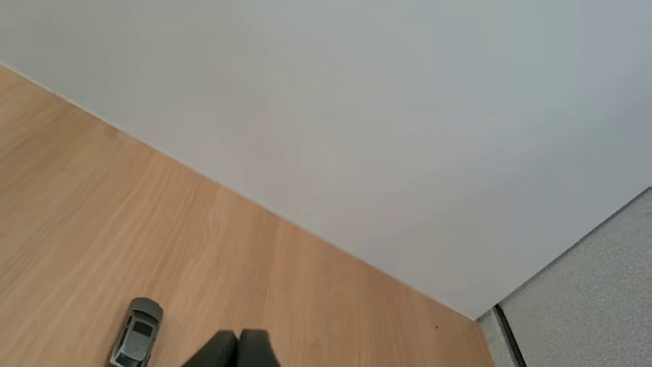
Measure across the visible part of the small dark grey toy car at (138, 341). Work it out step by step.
True size ~ 2.6 cm
Endpoints: (118, 333), (153, 347)
Size in the image = sqrt((153 - 118)**2 + (347 - 333)**2) = 38 px
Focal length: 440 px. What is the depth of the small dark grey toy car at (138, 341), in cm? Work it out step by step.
Distance = focal length * true size / size in the image = 440 * 2.6 / 38 = 30.1 cm
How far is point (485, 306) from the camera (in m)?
0.611
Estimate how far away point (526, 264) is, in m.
0.561
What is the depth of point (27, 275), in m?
0.314
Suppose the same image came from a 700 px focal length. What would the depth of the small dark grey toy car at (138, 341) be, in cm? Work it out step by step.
Distance = focal length * true size / size in the image = 700 * 2.6 / 38 = 47.9 cm
